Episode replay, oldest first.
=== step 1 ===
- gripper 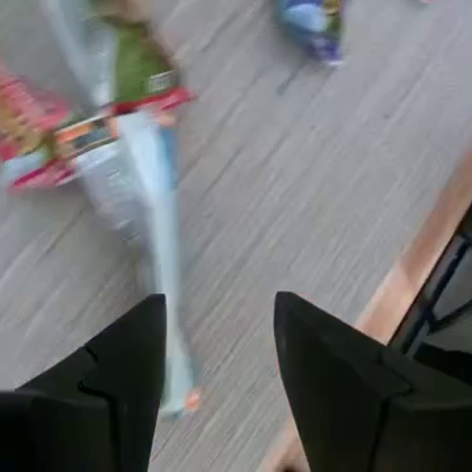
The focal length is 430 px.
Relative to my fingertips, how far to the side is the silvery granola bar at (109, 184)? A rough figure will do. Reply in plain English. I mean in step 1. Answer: Centering the tool tip on the silvery granola bar at (109, 184) calls for a sideways translation of 4 cm to the left.
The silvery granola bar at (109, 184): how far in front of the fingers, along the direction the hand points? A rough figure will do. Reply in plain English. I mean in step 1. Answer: The gripper's remaining advance to be level with the silvery granola bar at (109, 184) is 8 cm.
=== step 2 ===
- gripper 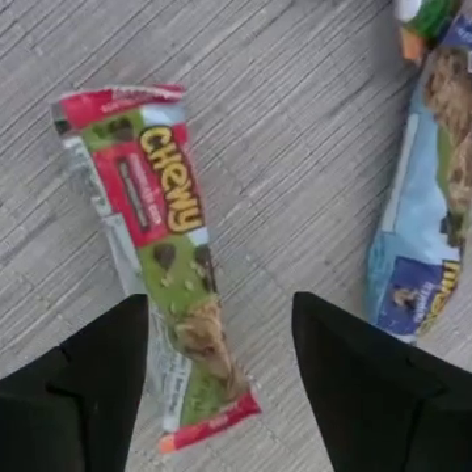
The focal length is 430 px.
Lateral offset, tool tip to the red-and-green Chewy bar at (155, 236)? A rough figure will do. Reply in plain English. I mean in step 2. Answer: Measured left/right from the fingertips, the red-and-green Chewy bar at (155, 236) sits 2 cm to the left.
